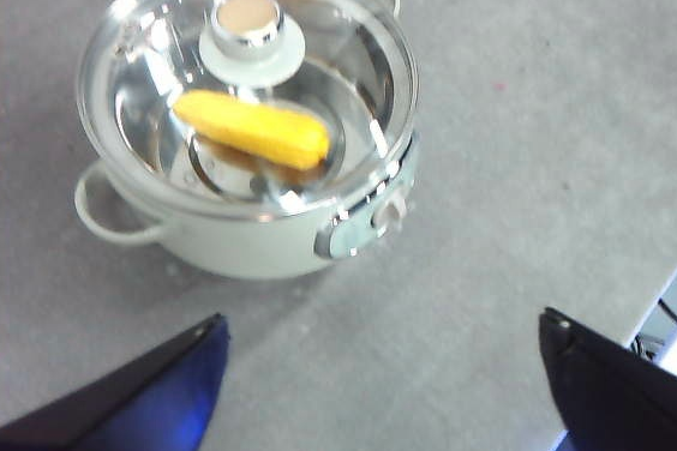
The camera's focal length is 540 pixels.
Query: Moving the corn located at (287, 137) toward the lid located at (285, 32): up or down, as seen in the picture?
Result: up
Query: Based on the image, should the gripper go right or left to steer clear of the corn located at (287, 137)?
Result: right
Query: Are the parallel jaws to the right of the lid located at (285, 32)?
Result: yes
